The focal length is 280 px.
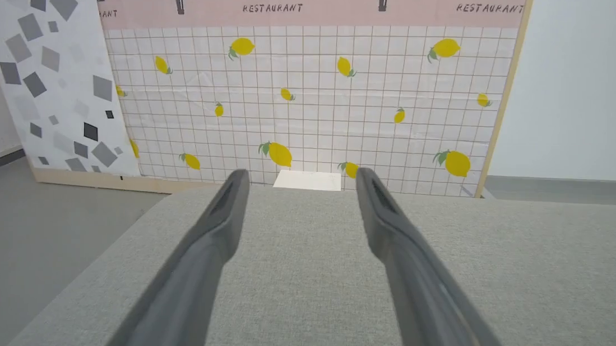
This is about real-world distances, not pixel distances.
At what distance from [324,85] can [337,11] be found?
207 mm

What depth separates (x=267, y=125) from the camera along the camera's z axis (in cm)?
91.4

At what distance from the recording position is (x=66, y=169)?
1084 millimetres

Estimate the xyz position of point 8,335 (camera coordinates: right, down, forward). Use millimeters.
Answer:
(-704, 388, 587)

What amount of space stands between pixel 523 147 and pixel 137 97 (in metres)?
1.41

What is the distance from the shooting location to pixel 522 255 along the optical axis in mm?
308

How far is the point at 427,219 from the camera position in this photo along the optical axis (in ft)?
1.22

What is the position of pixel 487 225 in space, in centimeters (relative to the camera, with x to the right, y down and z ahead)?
(22.8, 6.6, 36.0)

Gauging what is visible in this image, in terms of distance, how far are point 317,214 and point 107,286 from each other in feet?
0.85

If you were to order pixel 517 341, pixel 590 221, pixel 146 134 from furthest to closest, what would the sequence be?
pixel 146 134 → pixel 590 221 → pixel 517 341

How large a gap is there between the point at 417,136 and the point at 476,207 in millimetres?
524

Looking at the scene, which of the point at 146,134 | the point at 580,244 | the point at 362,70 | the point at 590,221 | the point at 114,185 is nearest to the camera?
the point at 580,244

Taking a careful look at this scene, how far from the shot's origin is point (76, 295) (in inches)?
10.80

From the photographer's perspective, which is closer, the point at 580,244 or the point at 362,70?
the point at 580,244

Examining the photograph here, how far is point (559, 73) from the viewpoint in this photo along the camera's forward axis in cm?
91.6

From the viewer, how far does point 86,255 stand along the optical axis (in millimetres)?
809

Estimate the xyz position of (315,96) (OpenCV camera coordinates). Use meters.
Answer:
(0.022, -0.241, 0.855)

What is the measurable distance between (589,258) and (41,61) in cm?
145.9

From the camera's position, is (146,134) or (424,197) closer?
(424,197)

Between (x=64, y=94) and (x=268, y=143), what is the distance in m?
0.77

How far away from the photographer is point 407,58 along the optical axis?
2.568 feet

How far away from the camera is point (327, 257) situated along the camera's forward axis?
314 mm

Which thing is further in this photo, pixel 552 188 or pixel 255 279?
pixel 552 188
